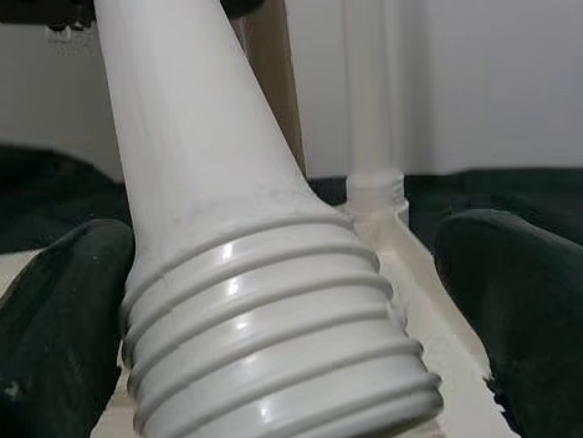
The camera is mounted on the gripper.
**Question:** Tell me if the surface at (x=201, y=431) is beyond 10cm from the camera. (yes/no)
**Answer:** no

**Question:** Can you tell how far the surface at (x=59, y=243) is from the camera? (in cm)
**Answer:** 7.7

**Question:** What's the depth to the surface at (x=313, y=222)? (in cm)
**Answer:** 7.5

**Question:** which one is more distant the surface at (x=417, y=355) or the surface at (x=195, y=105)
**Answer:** surface at (x=195, y=105)

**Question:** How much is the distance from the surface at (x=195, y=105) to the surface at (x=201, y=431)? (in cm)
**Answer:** 5.6

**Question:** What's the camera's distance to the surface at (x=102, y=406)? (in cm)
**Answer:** 7.2

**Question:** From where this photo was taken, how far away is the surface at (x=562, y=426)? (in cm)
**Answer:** 7.1

